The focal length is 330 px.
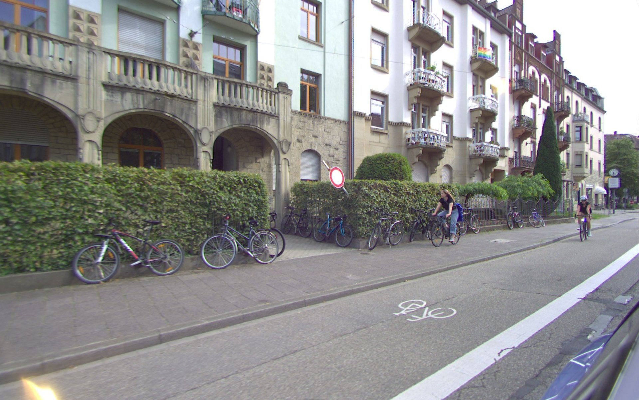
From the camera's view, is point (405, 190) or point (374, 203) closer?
point (374, 203)

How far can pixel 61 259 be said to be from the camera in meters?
5.30

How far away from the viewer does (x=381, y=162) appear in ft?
39.8

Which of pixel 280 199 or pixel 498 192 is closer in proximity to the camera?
pixel 280 199

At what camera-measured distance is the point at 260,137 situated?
13.6m

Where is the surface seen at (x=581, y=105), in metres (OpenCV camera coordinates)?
(35.07, -11.48, 43.57)

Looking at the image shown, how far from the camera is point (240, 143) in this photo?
515 inches

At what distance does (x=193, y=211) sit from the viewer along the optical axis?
21.6 feet

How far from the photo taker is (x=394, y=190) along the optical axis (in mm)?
10497

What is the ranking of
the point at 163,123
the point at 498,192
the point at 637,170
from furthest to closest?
the point at 637,170, the point at 498,192, the point at 163,123

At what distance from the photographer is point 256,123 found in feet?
38.4

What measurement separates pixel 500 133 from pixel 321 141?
20.3 metres

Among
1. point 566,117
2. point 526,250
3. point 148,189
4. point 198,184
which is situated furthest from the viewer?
point 566,117

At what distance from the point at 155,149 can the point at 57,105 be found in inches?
129

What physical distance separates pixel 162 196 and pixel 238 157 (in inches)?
267

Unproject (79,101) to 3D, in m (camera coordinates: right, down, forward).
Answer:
(-6.15, -2.38, 8.62)

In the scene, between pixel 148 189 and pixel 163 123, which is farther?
pixel 163 123

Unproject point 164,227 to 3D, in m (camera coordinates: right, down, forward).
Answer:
(-2.85, 0.58, 6.25)

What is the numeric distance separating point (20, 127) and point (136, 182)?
6.15m

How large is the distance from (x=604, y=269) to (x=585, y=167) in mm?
44701

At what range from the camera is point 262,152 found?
1365cm

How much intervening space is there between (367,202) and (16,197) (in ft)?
25.0

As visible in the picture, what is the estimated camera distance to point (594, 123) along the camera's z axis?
48.2 m
